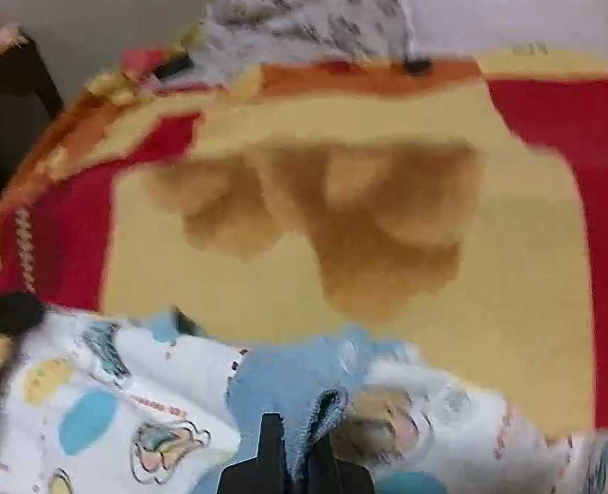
Measured from the camera, the farther of the surface at <439, 183> and the surface at <381, 463> is the surface at <439, 183>.
Measured from the camera, the closer of the surface at <230, 135> and the surface at <23, 88> is the surface at <230, 135>.
Taking depth into account, the surface at <230, 135> and the surface at <381, 463> are 28.7 centimeters apart.
